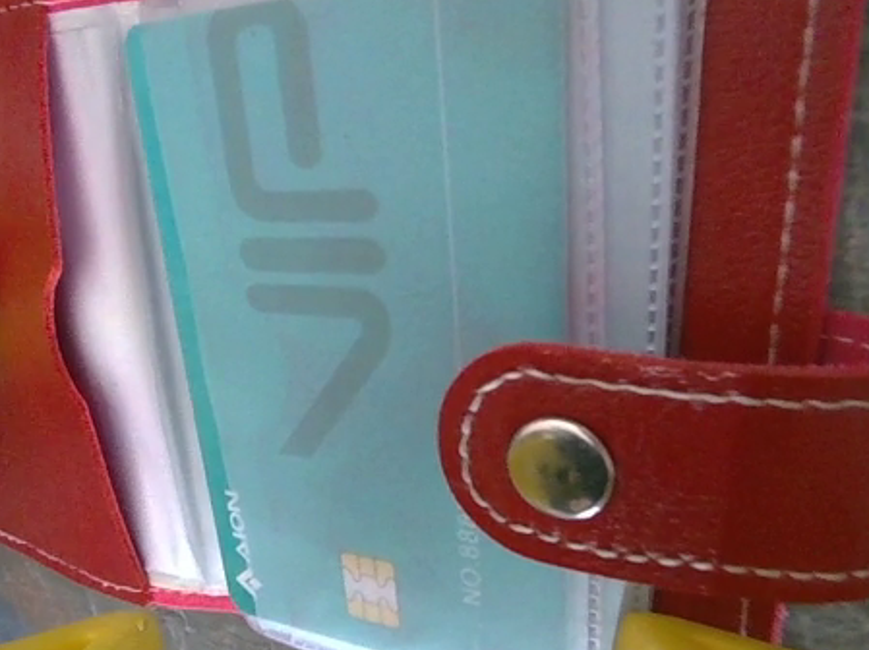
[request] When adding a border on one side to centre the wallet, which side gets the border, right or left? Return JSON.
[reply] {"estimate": "right"}
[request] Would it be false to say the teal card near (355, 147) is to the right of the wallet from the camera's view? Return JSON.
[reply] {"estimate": "yes"}
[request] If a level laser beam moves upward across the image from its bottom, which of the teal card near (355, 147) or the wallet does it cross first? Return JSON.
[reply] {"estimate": "the wallet"}
